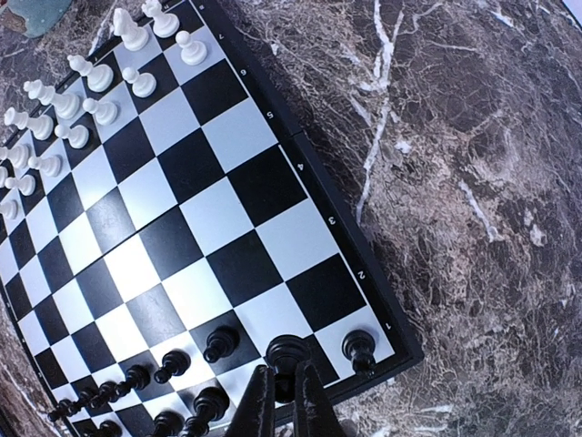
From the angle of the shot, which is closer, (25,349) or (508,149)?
(508,149)

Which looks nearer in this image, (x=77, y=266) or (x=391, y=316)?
(x=391, y=316)

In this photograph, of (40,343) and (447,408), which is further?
(40,343)

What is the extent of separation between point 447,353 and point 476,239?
0.236 feet

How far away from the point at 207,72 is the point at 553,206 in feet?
0.778

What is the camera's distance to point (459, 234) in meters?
0.162

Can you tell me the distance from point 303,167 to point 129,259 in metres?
0.114

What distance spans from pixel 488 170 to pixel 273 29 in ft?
0.534

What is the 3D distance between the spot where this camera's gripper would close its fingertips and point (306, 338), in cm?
6.5

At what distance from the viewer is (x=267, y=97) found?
0.530ft

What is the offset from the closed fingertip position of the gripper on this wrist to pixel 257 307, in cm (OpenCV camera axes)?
(-1.3, -0.6, 6.6)

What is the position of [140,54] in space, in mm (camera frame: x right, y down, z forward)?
(-94, -109, 171)

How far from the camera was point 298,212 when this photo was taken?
158 millimetres

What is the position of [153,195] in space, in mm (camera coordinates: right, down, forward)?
(-74, -14, 168)

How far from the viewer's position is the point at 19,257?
0.604 feet

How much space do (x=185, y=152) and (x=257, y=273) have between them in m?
0.078

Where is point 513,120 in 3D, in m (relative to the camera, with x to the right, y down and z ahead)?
(0.150, -0.064, 0.157)

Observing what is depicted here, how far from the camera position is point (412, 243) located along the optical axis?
0.545 ft

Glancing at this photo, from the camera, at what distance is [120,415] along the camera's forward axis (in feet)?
0.560

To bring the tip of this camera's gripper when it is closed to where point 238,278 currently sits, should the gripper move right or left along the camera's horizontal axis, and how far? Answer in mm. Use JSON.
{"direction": "left", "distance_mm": 23}

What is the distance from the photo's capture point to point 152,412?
16.7 cm

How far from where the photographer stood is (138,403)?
0.168 metres

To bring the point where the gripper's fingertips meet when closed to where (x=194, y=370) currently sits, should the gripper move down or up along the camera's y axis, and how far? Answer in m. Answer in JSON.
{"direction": "down", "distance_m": 0.037}

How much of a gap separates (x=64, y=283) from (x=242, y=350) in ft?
0.437

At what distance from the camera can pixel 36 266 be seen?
0.181 metres
